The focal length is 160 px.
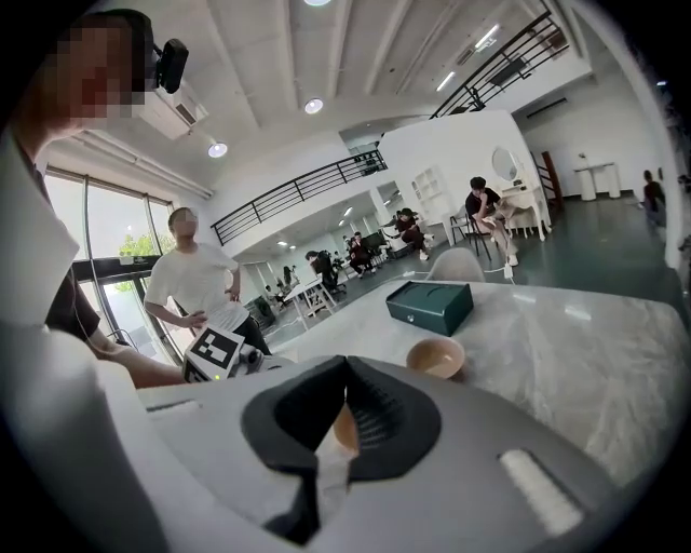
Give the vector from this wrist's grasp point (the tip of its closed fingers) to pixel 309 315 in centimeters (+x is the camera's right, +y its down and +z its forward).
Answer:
(-82.3, 88.7, 345.3)

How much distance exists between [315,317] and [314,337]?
2.756 meters

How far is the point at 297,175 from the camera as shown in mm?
4801

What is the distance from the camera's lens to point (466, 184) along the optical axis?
2.778 metres

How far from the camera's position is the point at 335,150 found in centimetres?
487.1

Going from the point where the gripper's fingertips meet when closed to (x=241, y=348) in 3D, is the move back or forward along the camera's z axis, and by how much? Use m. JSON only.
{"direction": "forward", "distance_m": 0.101}

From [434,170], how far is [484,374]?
15.268ft

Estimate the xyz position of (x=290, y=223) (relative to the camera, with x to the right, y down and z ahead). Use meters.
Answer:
(-1.757, -1.645, 4.904)

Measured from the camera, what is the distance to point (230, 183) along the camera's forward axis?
14.693 ft

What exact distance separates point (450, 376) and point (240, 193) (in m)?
6.462

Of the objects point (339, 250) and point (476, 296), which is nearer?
point (476, 296)

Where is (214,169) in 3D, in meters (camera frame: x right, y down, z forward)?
(-4.743, -3.804, 4.256)

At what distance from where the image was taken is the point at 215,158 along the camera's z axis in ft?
13.699

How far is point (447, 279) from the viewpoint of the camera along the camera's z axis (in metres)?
0.822

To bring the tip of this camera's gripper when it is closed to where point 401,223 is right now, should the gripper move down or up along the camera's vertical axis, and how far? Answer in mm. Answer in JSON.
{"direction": "up", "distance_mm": 1362}

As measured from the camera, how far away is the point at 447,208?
11.708 ft

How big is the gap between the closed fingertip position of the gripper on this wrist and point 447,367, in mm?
319

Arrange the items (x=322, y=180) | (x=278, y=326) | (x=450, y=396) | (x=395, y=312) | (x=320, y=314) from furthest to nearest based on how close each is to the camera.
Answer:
(x=322, y=180)
(x=278, y=326)
(x=320, y=314)
(x=395, y=312)
(x=450, y=396)

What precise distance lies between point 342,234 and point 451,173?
17.083ft

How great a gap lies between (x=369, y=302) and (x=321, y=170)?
5.552 m

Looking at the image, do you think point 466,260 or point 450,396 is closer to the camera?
point 450,396

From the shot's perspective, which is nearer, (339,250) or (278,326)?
(278,326)

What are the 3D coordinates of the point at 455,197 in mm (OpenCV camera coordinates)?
(2608, -1851, 3233)

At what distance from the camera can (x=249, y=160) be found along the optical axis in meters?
4.452

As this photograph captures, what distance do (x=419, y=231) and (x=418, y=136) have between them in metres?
2.522

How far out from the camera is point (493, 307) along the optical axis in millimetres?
366

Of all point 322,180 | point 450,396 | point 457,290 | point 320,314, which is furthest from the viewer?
point 322,180
